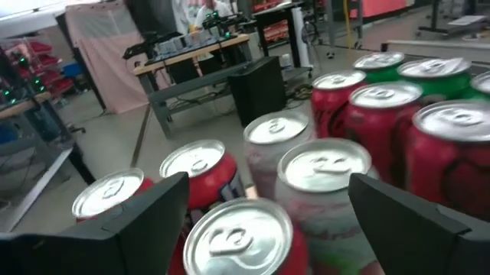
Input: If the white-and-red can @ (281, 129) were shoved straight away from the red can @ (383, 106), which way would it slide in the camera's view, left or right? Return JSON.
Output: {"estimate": "left"}
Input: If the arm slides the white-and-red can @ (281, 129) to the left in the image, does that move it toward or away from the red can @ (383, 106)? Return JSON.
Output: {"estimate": "away from"}
